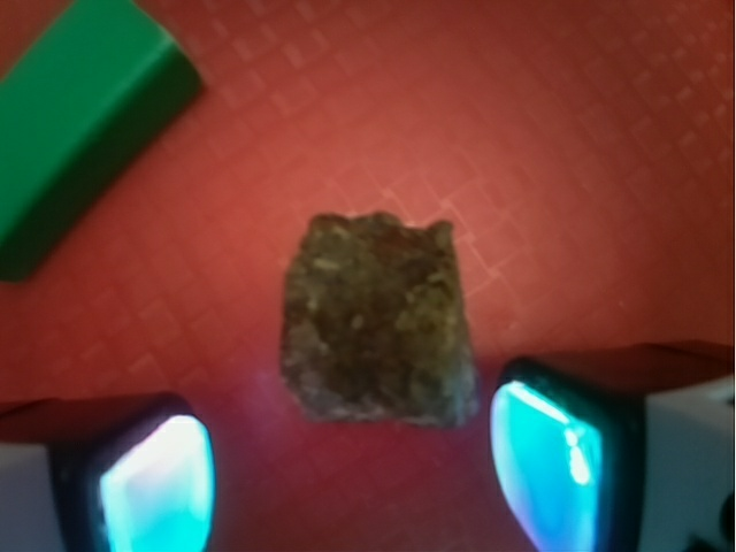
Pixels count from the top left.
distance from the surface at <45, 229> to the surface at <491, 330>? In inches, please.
3.6 inches
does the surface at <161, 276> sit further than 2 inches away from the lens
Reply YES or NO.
YES
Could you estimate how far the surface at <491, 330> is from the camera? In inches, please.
2.9 inches
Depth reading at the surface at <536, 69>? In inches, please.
3.0 inches
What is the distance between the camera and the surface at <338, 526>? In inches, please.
2.9 inches
